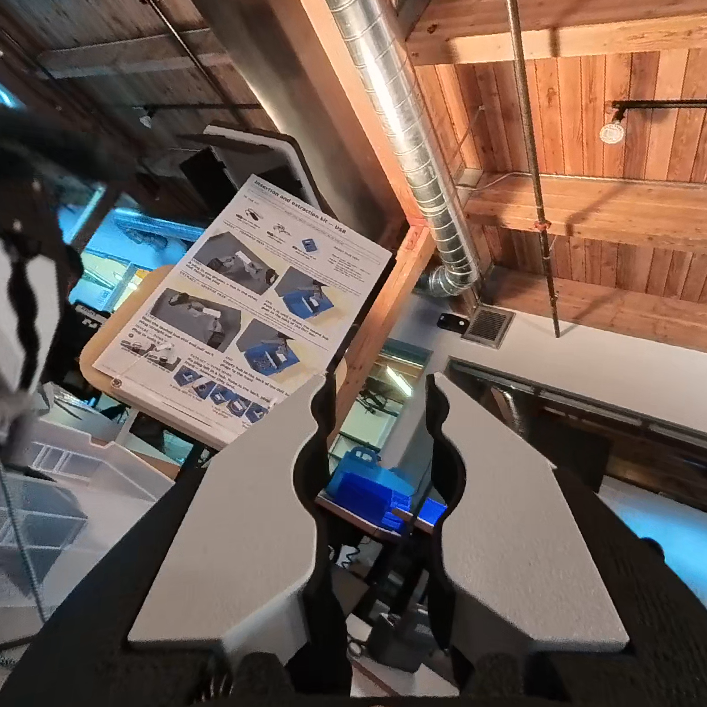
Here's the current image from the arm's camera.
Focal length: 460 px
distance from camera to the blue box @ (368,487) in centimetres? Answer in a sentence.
The range from the camera to the blue box @ (368,487) is 205 centimetres.
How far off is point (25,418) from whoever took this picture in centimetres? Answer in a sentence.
Measured from the camera, point (25,418) is 33 centimetres away.
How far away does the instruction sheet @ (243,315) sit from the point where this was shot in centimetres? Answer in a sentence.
Measured from the camera, the instruction sheet @ (243,315) is 75 centimetres away.
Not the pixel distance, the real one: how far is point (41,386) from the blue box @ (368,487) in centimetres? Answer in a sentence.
The straight-line distance between point (41,386) and the blue box @ (368,487) is 144 centimetres.
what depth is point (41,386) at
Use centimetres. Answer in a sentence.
The estimated depth of point (41,386) from the camera is 90 centimetres.
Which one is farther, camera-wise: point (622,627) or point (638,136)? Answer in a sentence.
Between point (638,136) and point (622,627), the one that lies farther from the camera is point (638,136).
